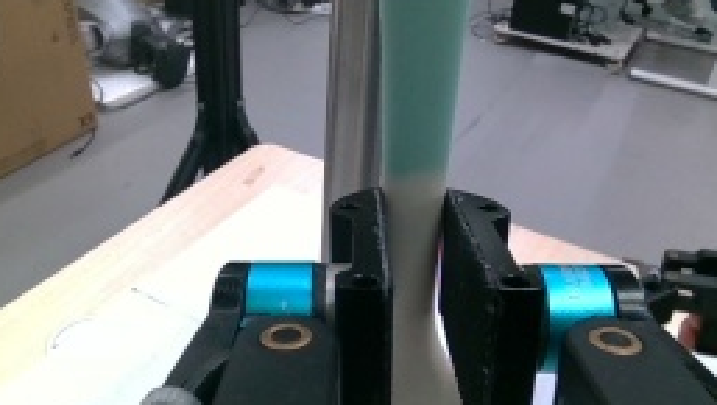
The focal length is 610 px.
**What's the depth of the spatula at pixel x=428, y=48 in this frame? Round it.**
9 cm.

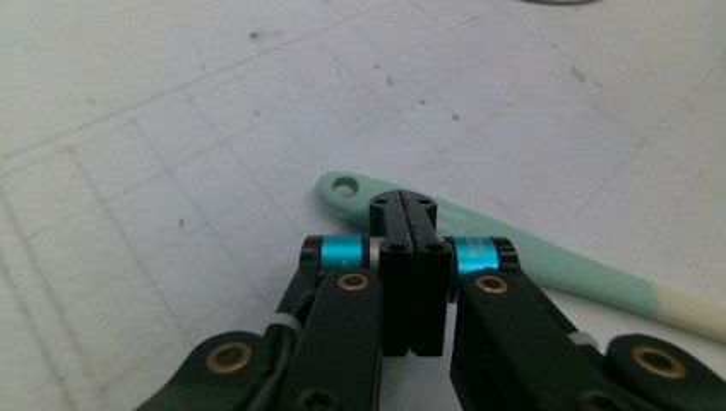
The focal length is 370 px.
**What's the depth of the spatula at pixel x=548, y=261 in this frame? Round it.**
10 cm.

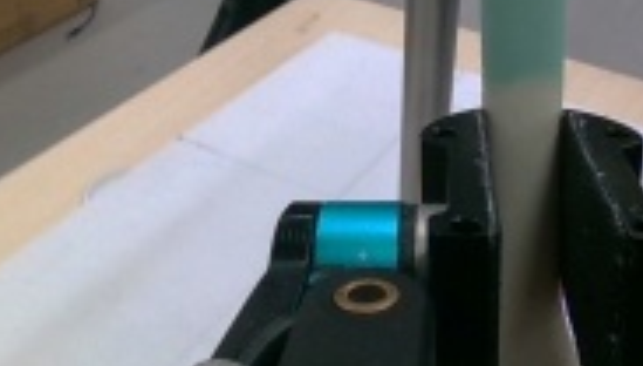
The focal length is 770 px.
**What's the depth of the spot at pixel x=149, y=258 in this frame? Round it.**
46 cm.

